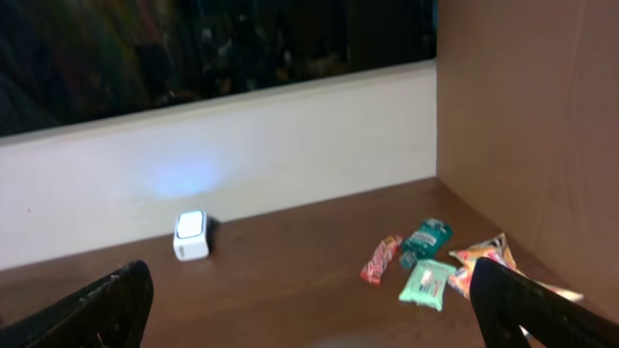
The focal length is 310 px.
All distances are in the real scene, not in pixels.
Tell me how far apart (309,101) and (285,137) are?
0.408 ft

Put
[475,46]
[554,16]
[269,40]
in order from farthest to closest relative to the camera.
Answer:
[269,40] → [475,46] → [554,16]

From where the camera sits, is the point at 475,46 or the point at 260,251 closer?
the point at 475,46

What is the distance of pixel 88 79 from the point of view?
0.81m

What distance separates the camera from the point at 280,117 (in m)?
0.89

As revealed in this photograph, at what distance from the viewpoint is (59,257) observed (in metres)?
0.97

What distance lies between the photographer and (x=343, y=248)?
0.82m

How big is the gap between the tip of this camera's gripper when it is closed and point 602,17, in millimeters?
621

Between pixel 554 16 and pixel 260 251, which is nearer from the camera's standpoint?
pixel 554 16

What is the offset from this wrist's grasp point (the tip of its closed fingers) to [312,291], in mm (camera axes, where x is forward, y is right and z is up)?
(620, 15, -236)

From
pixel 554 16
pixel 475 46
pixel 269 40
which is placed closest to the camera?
pixel 554 16

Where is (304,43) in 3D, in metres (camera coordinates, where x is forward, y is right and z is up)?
(0.847, -0.007, 0.348)

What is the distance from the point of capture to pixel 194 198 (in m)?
0.96

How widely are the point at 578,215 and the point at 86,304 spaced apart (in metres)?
0.73

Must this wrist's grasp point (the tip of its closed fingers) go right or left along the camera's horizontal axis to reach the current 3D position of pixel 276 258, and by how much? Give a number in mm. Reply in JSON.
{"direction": "left", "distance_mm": 80}

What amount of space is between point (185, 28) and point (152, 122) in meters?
0.26

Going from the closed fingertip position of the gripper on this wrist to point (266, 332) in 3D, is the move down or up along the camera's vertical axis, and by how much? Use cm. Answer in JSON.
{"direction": "down", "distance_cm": 29.4}

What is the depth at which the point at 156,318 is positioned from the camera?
0.71 metres

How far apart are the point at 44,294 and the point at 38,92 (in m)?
0.54

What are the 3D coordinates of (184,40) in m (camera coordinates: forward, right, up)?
(0.801, -0.314, 0.341)

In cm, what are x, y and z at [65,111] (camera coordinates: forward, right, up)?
(82.8, -64.3, 16.3)

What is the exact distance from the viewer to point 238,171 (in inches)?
37.10

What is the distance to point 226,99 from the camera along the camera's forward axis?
0.86m

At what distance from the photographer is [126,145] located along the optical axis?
85.3cm

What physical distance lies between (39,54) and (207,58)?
40.1 cm

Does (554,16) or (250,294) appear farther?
(250,294)

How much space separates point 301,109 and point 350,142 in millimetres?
187
